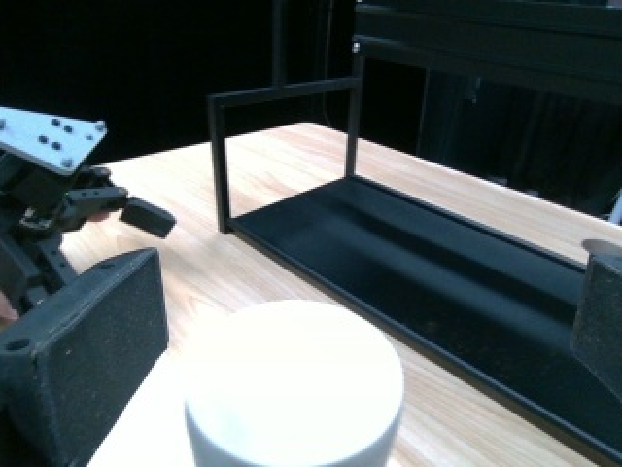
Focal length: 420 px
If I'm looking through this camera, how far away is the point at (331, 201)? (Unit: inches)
18.7
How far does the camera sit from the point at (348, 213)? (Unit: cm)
45.3
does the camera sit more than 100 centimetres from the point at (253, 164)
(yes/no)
No
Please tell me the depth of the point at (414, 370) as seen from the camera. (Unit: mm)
287
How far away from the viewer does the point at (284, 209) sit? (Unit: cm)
45.4
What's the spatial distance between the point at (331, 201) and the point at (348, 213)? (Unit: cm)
3.2
